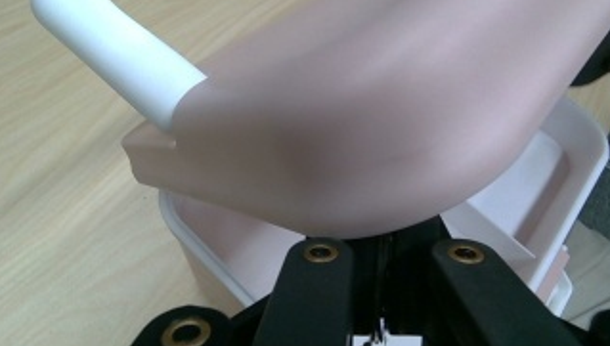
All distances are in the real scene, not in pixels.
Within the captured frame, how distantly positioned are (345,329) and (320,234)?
0.033 m

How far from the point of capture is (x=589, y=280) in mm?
403

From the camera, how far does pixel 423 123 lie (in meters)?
0.075

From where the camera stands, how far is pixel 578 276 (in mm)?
405

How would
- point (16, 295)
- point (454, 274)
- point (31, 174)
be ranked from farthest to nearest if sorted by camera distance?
point (31, 174), point (16, 295), point (454, 274)

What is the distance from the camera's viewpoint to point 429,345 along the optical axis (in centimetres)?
7.7

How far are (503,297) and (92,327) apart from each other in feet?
0.911

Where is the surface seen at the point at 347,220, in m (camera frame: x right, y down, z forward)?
(0.009, 0.010, 0.083)

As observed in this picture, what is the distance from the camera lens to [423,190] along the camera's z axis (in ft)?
0.254

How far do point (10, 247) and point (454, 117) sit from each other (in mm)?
313

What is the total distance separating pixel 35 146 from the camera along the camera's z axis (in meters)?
0.324

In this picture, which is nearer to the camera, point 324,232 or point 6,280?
point 324,232

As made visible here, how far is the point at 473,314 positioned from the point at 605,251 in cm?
47.3

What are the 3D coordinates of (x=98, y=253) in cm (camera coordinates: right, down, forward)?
(-14.1, 5.5, 29.3)

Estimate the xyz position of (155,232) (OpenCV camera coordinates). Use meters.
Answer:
(-0.106, 0.042, 0.305)

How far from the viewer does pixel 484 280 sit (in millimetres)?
65

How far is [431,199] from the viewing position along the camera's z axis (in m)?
0.079

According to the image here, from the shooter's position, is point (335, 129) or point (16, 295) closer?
point (335, 129)

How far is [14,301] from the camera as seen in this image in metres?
0.273

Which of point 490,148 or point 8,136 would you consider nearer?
point 490,148

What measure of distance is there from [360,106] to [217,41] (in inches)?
14.07

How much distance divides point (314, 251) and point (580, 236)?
464 mm

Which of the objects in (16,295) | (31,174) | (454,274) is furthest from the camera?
(31,174)
